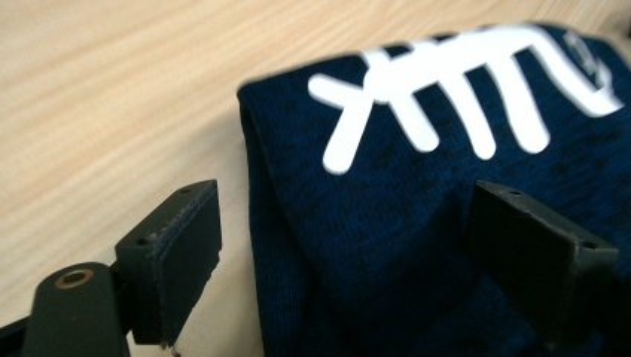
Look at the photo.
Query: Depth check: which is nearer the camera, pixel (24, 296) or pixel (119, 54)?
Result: pixel (24, 296)
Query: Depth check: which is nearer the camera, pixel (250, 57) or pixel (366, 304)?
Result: pixel (366, 304)
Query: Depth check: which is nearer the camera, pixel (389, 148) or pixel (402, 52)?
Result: pixel (389, 148)
